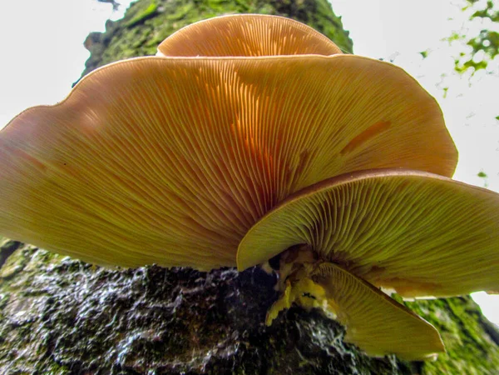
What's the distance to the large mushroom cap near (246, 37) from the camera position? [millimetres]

179mm

